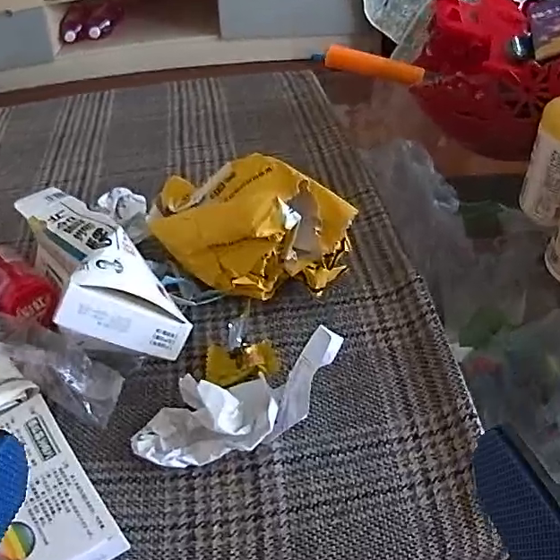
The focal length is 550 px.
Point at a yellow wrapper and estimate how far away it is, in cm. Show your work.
Pixel: (260, 224)
Edges: (225, 293), (281, 161)
Apparent size = √((281 − 225)² + (293 − 161)²) = 143 px
True size ≈ 8.5 cm
Depth = focal length × true size ÷ apparent size = 550 × 8.5 ÷ 143 = 32.7 cm
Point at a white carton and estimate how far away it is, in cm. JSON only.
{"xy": [111, 297], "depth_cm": 26.4}
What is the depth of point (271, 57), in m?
1.56
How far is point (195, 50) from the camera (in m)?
1.53
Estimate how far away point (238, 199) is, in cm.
31.1
